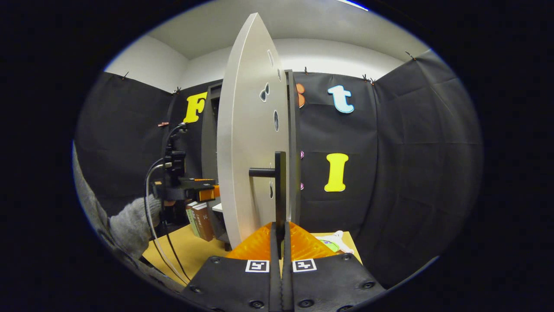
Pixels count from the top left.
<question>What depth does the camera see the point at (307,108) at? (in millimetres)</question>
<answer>roughly 895 mm</answer>
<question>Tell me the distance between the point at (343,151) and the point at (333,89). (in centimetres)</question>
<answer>roughly 54.4 cm</answer>
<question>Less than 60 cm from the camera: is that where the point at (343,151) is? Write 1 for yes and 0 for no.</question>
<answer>0</answer>
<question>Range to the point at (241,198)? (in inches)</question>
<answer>roughly 4.7 in</answer>
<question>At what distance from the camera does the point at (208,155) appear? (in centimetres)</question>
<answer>roughly 51.1 cm</answer>
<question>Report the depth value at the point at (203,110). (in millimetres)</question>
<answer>roughly 976 mm</answer>
